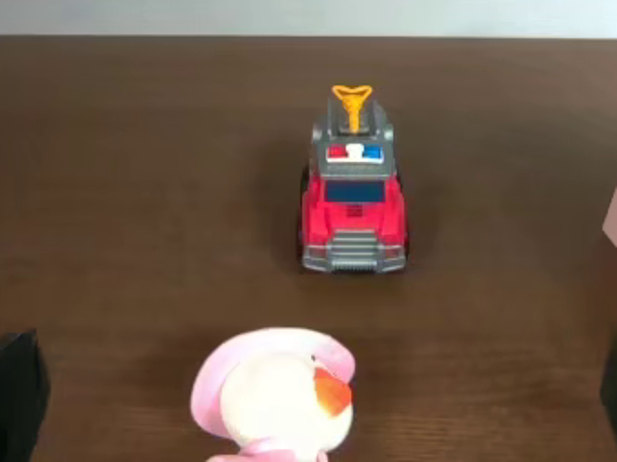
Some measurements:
quick check: the toy truck left or right of the tool tip

I'm going with right.

Going 9.3 centimetres along the direction the fingers point: short of the toy truck still? Write 1 for yes and 0 for no.

1

Determine whether the pink duck toy is within 7.6 centimetres of the end-effector fingertips. Write 1 for yes and 0 for no.

0

